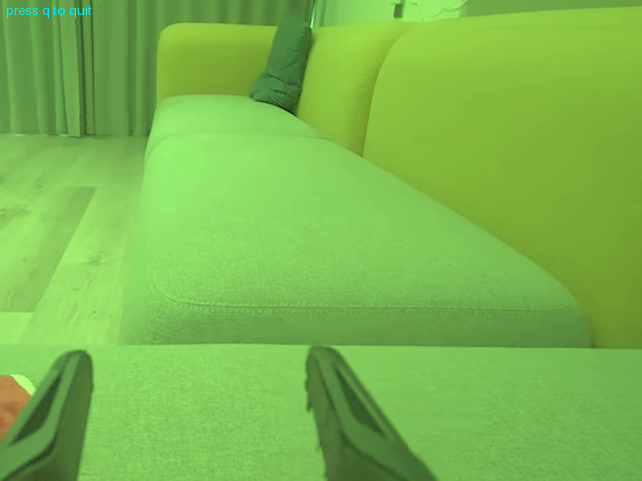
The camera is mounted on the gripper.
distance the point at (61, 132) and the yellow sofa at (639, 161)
347cm
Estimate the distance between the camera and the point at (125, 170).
264cm
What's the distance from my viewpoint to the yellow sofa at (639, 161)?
76cm
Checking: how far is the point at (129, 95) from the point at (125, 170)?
111cm
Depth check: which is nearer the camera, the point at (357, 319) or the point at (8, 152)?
the point at (357, 319)
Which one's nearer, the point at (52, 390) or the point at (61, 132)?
the point at (52, 390)
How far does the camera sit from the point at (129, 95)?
353cm
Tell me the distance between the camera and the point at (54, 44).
330cm
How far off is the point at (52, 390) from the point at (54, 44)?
382cm
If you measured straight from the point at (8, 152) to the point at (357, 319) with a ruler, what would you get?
285cm
